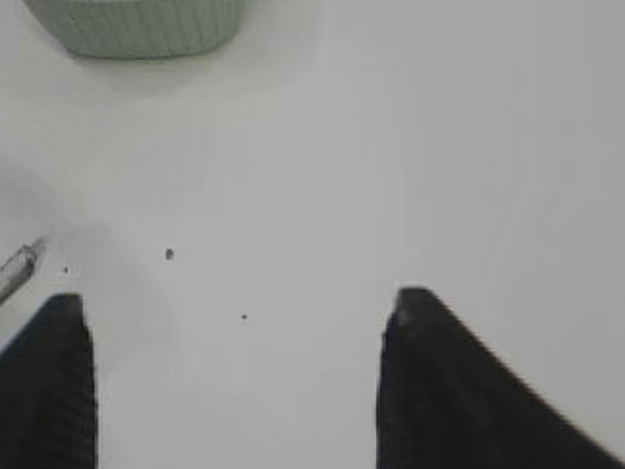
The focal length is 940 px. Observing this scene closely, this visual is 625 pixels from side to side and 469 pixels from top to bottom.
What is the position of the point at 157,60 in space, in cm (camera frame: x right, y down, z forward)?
(-10.1, -11.3, 60.5)

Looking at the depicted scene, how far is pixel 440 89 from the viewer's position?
0.582m

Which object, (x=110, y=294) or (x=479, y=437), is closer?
(x=479, y=437)

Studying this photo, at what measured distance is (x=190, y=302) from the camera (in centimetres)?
53.1

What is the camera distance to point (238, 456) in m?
0.494

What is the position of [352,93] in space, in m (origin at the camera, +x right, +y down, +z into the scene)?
(0.025, -0.087, 0.584)

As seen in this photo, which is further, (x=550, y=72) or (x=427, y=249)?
(x=550, y=72)

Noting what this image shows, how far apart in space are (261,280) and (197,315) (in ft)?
0.131

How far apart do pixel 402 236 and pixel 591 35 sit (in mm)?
182

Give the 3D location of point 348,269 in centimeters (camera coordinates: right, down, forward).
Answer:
(1.9, 1.9, 53.3)

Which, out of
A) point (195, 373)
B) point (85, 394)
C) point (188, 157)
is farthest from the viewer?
point (188, 157)

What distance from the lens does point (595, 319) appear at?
0.514 metres

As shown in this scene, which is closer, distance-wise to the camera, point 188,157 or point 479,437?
point 479,437

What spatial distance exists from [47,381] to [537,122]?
0.505 metres

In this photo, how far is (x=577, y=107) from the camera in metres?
0.570

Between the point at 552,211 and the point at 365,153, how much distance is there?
4.31 inches

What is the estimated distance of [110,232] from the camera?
55.3 centimetres

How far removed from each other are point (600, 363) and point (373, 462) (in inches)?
4.93

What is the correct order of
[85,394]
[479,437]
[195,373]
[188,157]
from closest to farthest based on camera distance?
[479,437] → [85,394] → [195,373] → [188,157]

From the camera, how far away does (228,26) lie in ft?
1.940

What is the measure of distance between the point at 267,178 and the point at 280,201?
1.8cm

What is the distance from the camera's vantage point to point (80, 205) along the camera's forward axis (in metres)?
0.561

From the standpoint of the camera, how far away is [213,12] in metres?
0.564
